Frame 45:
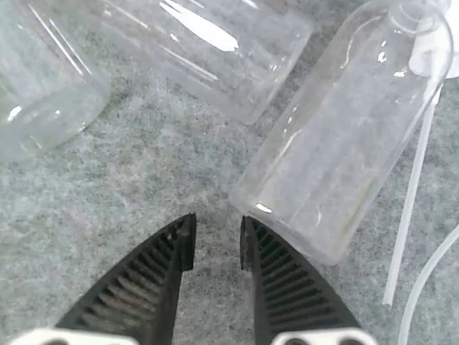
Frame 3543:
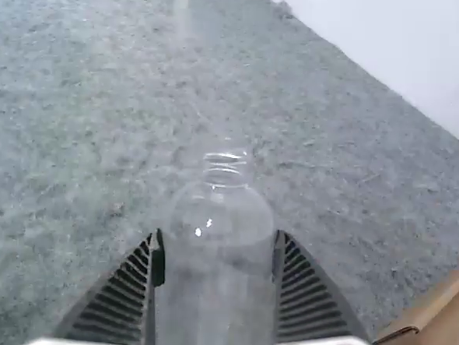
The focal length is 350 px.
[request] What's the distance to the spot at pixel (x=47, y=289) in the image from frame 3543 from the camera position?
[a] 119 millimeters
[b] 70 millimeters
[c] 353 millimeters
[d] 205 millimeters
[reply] [d]
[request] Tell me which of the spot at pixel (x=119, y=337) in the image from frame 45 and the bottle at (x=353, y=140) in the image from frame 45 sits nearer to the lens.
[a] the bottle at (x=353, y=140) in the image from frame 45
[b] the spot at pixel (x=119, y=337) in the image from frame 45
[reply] [b]
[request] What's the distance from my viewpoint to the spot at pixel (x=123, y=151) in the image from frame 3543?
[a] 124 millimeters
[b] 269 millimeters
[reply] [b]
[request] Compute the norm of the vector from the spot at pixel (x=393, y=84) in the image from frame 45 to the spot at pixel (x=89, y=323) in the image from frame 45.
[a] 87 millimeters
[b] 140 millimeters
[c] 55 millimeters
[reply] [b]
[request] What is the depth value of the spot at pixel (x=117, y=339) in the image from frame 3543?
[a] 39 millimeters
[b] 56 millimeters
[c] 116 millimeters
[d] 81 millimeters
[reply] [d]
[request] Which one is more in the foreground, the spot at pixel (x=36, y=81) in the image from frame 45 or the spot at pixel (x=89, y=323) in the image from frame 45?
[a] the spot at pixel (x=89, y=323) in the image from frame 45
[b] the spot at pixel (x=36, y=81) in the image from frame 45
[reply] [a]
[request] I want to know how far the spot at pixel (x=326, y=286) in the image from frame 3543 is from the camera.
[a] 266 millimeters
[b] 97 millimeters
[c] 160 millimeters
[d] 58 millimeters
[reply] [b]
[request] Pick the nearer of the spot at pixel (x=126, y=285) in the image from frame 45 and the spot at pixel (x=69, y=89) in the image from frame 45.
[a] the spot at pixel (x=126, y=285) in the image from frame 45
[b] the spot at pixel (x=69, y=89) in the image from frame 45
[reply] [a]
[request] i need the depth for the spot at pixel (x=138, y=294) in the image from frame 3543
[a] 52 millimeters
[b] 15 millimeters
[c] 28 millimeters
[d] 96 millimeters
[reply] [d]
